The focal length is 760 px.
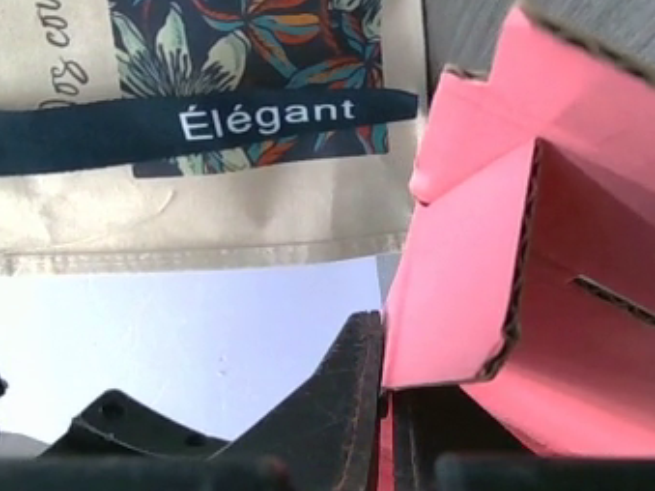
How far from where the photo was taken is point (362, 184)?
0.411m

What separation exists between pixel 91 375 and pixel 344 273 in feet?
0.906

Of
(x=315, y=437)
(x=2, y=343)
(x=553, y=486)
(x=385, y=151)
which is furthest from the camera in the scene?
(x=2, y=343)

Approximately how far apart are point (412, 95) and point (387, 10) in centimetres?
5.9

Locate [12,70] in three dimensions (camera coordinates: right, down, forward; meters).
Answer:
(-0.146, -0.082, 0.368)

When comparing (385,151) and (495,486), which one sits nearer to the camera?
(495,486)

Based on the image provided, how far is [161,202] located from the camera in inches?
15.88

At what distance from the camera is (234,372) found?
790 millimetres

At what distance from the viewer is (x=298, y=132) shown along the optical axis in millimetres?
393

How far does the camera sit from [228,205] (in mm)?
409

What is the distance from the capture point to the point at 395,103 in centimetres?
37.4

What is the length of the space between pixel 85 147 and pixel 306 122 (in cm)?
10.7

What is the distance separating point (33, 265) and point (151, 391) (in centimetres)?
39.6

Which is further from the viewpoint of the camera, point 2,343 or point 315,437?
point 2,343

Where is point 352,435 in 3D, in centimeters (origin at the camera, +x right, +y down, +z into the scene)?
(0.3, 2.2, 8.8)

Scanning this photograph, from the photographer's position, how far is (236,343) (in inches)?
31.23

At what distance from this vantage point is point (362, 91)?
363 millimetres

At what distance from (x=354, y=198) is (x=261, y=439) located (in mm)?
329

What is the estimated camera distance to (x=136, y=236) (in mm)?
412

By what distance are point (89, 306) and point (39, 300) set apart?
5.0 cm

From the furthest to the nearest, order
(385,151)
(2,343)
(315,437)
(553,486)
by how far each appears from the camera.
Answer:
1. (2,343)
2. (385,151)
3. (315,437)
4. (553,486)

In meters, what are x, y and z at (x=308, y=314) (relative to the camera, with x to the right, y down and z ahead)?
(-0.019, 0.072, 0.797)

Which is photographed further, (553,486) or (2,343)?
(2,343)
